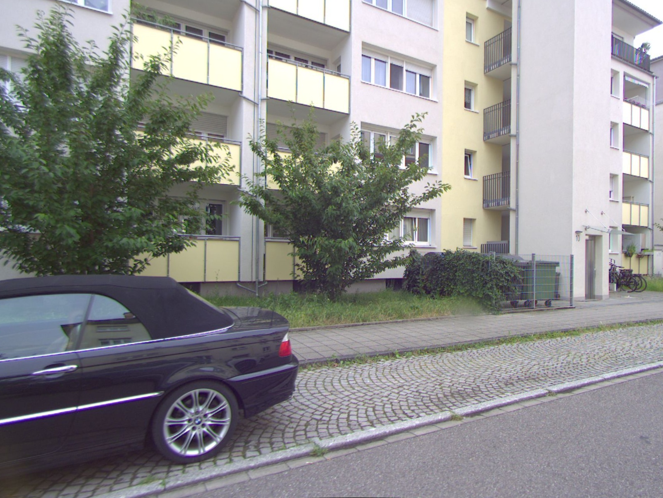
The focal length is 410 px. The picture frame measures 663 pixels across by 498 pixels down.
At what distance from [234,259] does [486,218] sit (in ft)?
35.5

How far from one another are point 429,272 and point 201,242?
6816 millimetres

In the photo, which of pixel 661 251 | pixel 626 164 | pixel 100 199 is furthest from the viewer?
pixel 661 251

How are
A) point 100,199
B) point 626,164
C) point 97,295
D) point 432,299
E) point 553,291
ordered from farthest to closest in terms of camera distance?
1. point 626,164
2. point 553,291
3. point 432,299
4. point 100,199
5. point 97,295

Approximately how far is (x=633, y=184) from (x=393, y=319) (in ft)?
77.1

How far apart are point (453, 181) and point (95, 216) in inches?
506

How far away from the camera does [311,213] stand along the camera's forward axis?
11.0 metres

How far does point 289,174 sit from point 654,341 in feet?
29.2

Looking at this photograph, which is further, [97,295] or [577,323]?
[577,323]

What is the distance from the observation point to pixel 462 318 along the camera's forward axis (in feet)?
30.0

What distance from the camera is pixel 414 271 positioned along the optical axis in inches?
507

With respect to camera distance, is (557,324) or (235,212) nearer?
(557,324)

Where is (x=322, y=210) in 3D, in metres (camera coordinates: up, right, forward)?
(0.83, -0.20, 9.22)

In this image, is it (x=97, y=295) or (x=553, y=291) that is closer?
(x=97, y=295)

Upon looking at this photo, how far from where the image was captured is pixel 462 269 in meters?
10.9

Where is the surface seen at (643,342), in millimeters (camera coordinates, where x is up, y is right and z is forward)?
(-1675, 5829, 7213)

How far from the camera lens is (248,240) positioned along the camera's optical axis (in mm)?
12668

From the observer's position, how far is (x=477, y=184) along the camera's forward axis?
17.0 m

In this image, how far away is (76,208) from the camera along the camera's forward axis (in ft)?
24.1

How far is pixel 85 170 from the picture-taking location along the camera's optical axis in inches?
283

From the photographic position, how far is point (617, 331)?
820 cm

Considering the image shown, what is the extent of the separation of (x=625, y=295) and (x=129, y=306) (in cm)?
1653

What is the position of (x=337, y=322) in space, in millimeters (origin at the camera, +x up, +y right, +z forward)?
(-1424, 128, 8271)
